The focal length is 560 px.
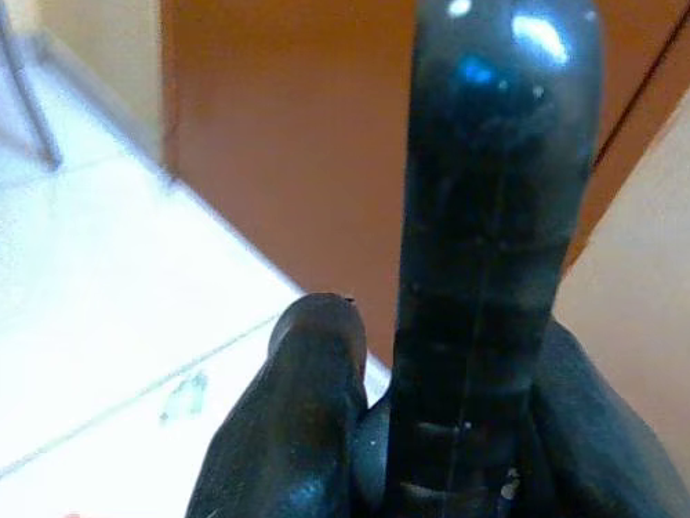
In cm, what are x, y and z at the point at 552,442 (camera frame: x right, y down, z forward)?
(2.4, 2.1, 6.1)

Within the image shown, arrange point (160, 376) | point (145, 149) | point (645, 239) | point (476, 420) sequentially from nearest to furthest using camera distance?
point (476, 420)
point (645, 239)
point (160, 376)
point (145, 149)

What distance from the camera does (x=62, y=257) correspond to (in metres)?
0.963

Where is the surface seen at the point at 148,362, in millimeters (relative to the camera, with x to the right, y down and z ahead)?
(-297, 157, 859)

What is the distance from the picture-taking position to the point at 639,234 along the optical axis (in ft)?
1.853

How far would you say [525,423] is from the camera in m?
0.066

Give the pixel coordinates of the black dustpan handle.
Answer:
[489, 232]

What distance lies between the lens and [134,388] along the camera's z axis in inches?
32.60

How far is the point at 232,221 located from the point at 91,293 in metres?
0.293

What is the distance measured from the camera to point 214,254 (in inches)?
40.23

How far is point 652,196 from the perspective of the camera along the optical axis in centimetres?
54.5

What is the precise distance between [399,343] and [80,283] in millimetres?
976

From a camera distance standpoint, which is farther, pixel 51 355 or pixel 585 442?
pixel 51 355

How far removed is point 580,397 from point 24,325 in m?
0.967

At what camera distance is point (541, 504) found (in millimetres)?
61

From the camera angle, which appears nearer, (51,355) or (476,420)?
(476,420)

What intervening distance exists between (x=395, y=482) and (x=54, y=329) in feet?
3.059

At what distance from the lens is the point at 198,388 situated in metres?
0.844
